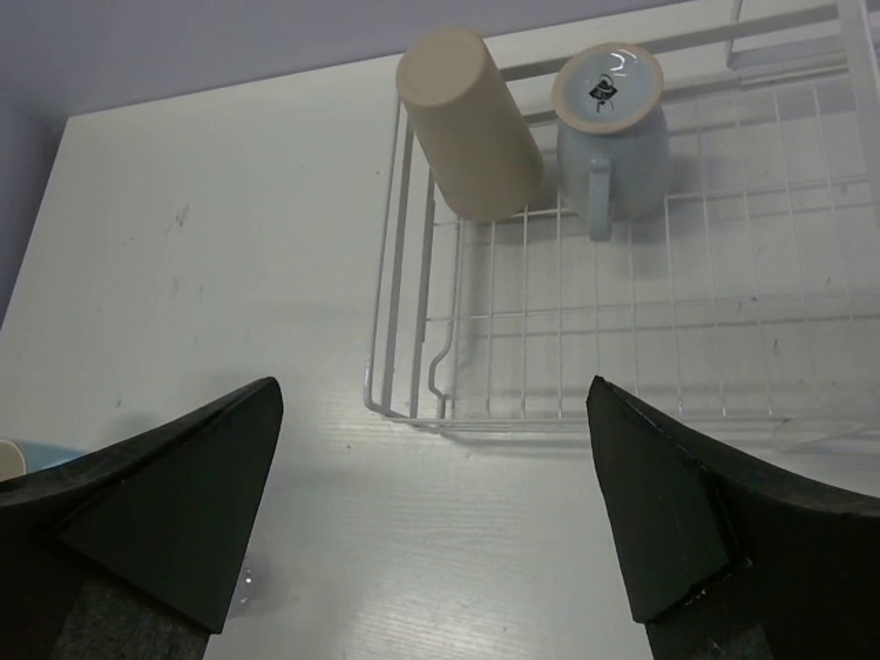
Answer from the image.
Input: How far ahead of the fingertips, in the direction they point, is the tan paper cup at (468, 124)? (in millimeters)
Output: It's 237 mm.
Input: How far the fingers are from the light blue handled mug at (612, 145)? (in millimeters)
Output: About 250 mm.
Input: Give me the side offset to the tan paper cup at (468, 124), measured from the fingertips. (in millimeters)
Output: My estimate is 14 mm to the right.
